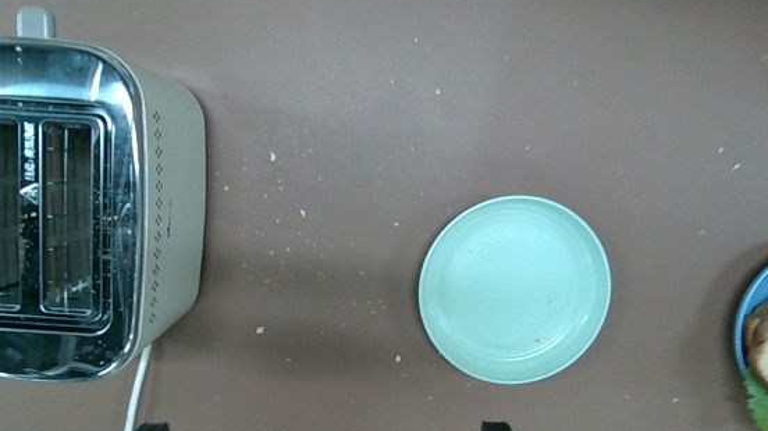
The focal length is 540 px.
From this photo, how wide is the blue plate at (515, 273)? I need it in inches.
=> 7.8
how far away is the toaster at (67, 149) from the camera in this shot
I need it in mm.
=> 398
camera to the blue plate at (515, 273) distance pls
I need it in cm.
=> 56.8
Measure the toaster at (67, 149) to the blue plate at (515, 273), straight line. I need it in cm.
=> 43.0
